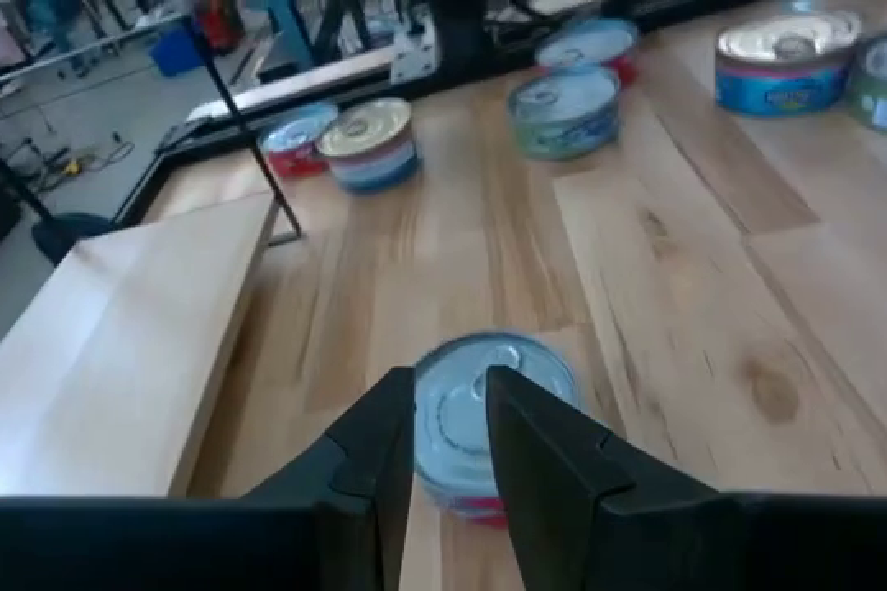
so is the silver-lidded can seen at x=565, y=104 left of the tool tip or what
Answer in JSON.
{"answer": false}
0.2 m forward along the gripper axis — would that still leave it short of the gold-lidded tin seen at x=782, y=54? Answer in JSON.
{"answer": true}
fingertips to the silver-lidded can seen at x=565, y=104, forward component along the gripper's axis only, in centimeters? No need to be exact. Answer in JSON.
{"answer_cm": 33}
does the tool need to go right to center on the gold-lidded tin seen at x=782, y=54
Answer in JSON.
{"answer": true}
